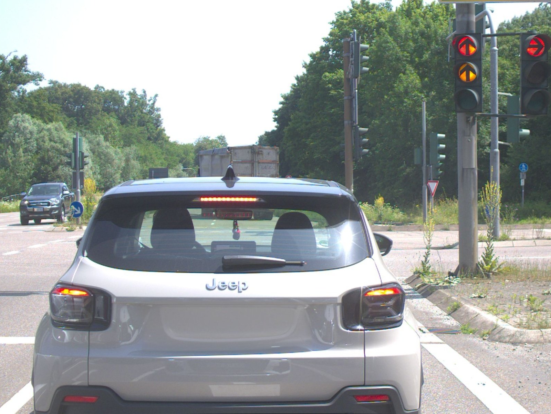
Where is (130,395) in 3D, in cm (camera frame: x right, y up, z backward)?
(-60, -78, -492)

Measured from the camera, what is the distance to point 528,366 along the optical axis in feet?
32.4

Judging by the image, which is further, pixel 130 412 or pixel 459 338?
pixel 459 338

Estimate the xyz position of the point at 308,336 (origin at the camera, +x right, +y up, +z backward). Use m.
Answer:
(0.14, -0.54, -4.95)

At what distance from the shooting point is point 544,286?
1570cm

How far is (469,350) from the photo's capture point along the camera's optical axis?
10.9 metres

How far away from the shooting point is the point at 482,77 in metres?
64.5

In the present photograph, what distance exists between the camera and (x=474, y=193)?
218ft

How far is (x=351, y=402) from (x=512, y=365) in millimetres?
5400

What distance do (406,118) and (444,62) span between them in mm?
4151

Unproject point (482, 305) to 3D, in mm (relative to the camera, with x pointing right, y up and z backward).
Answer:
(2429, -1141, -13839)

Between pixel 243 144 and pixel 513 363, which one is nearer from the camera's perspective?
pixel 513 363

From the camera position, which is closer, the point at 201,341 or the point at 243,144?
the point at 201,341

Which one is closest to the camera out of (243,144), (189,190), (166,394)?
(166,394)

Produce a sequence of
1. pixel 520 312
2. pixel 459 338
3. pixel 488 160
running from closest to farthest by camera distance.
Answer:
pixel 459 338
pixel 520 312
pixel 488 160

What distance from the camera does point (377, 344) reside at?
16.4 ft

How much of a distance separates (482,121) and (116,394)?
60391 mm

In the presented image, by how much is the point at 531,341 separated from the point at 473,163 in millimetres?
53838

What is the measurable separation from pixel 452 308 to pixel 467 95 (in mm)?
50535

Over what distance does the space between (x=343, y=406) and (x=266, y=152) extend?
2194 inches

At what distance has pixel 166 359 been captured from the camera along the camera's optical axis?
494 cm

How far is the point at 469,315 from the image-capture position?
43.9 feet

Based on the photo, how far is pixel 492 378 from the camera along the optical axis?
9335mm
